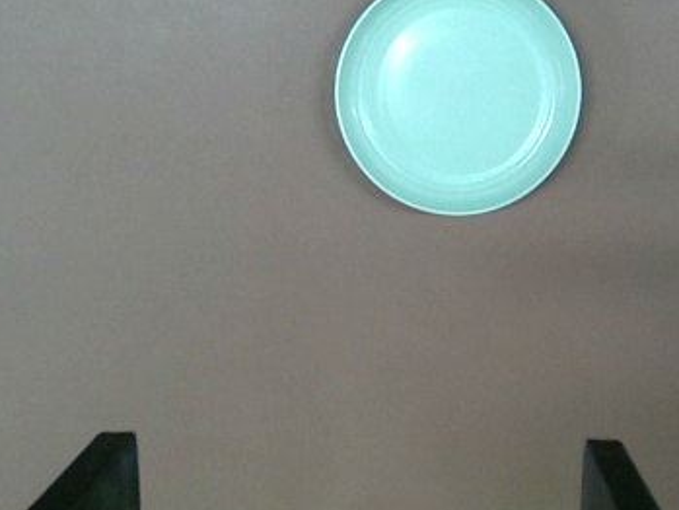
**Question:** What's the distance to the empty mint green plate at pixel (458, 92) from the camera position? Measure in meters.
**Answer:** The camera is 0.616 metres from the empty mint green plate at pixel (458, 92).

